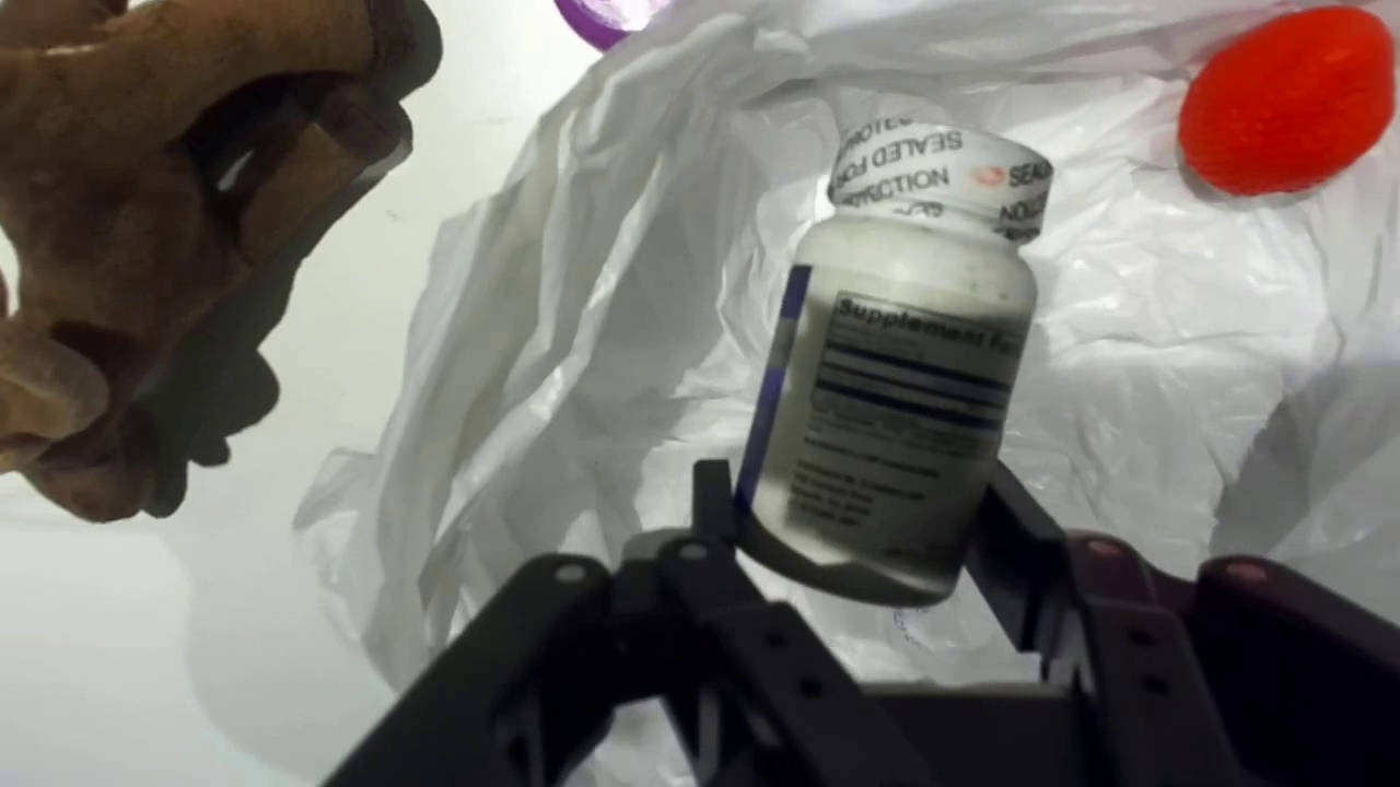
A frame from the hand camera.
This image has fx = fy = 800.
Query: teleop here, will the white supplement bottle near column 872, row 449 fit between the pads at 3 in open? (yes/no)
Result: Yes.
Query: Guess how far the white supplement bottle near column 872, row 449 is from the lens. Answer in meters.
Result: About 0.14 m.
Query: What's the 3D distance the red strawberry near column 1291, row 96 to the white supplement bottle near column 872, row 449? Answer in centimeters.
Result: About 14 cm.
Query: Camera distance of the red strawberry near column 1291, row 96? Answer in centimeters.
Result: About 19 cm.
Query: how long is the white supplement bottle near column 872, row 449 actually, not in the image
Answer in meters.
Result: About 0.09 m.
